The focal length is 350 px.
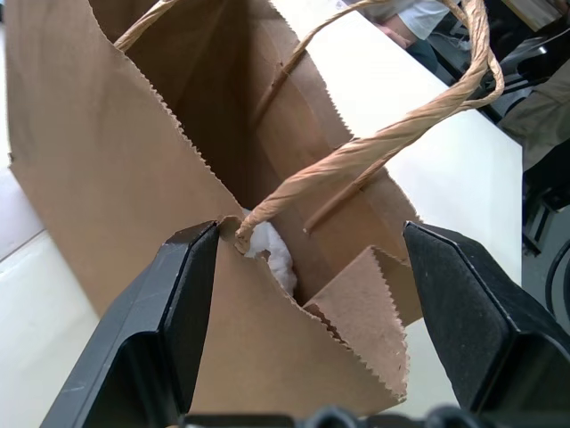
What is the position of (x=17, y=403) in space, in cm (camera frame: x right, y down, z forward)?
(-12.7, 8.9, 16.7)

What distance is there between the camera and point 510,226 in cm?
45.1

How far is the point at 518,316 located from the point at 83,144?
0.493ft

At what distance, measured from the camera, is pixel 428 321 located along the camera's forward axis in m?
0.089

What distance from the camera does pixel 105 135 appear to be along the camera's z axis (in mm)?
126

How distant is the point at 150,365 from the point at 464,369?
0.200 ft

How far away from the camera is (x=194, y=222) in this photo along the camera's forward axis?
116 mm

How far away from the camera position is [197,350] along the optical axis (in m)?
0.078

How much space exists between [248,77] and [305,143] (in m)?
0.052

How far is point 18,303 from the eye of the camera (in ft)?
0.608

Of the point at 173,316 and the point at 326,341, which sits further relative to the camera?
the point at 326,341

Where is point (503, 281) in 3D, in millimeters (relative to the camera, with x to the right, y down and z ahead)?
(43, 13, 69)

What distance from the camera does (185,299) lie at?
70 mm

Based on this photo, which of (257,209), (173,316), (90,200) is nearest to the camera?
(173,316)

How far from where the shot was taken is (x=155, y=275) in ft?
0.235

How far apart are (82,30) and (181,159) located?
0.056m

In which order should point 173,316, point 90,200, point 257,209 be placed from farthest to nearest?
1. point 90,200
2. point 257,209
3. point 173,316

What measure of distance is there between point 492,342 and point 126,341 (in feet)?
0.210

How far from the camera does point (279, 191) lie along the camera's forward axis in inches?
3.59

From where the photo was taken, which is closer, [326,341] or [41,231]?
[326,341]

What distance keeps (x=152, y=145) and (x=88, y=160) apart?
0.046 m

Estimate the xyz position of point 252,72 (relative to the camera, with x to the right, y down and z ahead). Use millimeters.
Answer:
(-18, -80, 197)

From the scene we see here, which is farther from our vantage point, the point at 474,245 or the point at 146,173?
the point at 146,173
